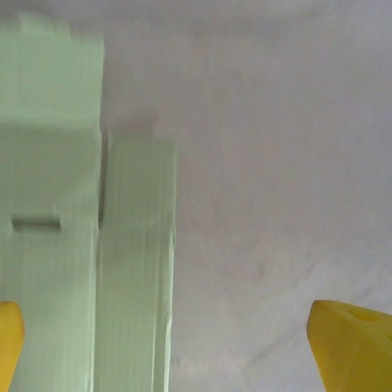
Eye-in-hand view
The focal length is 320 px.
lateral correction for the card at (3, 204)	left
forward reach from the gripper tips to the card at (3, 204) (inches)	2
